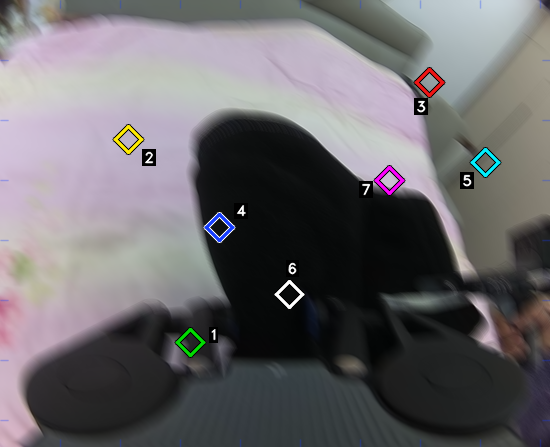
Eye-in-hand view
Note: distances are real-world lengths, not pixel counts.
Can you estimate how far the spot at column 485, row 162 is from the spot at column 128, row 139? 2078 mm
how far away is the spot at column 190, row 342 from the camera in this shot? 71 mm
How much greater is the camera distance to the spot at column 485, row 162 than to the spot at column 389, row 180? 681 mm
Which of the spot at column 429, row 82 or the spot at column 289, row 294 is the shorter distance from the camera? the spot at column 289, row 294
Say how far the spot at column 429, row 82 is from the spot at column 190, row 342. 1943 mm
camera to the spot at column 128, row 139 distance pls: 384 mm
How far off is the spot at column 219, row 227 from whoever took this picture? 135 mm
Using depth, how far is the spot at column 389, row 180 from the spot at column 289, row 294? 667 mm
